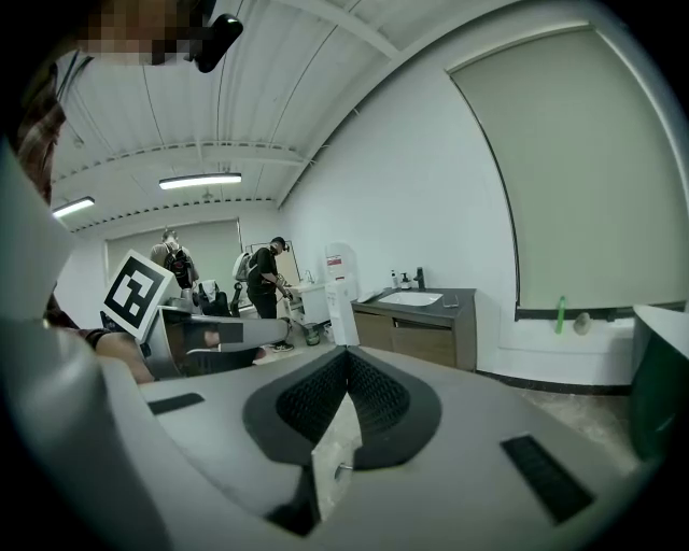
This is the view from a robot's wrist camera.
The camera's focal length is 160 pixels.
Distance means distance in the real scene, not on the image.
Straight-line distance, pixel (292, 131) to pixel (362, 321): 2555 millimetres.
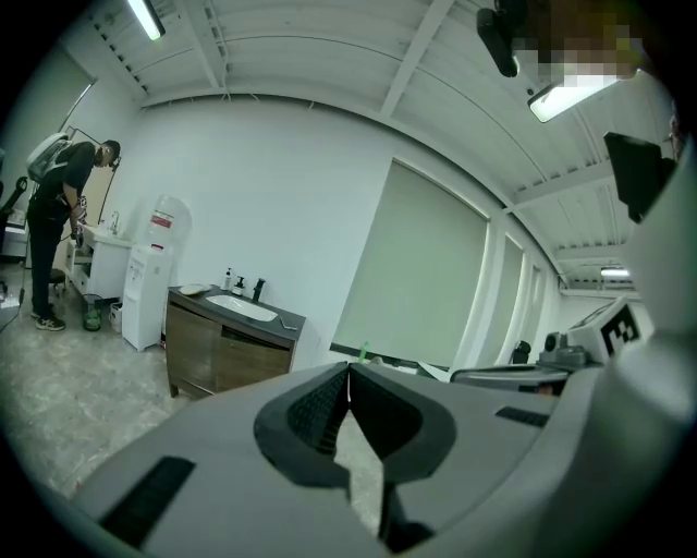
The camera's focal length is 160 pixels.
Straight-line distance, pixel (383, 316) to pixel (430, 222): 1094 millimetres.
